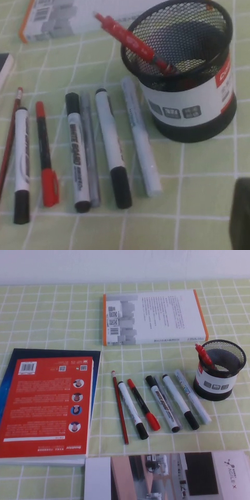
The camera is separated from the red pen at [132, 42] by 0.314 m.
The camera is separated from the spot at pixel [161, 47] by 0.358 m.
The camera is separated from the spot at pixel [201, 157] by 0.356 m.
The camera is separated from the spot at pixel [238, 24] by 0.435 m.
